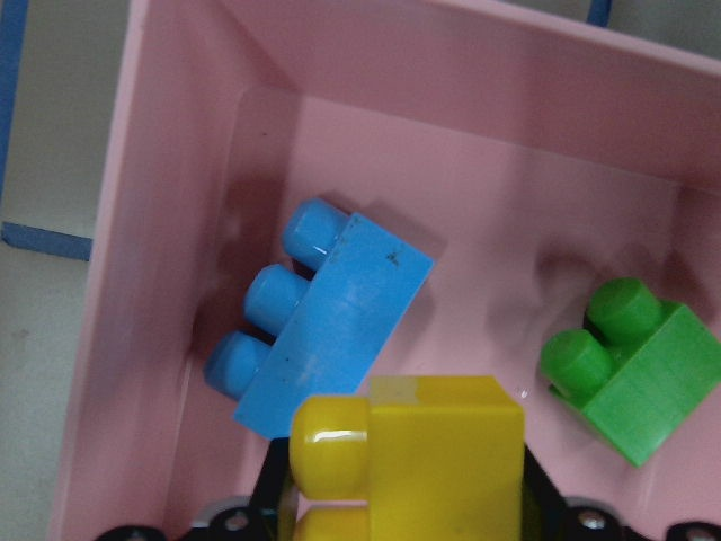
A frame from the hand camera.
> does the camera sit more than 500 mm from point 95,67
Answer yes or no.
no
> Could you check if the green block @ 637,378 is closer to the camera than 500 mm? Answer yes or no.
yes
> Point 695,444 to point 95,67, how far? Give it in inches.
Looks like 13.1 in.
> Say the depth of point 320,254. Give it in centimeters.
Maybe 20.8 cm.
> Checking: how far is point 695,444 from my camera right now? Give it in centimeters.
Somewhere near 26.1 cm.
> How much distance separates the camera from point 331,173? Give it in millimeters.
Depth: 233 mm.
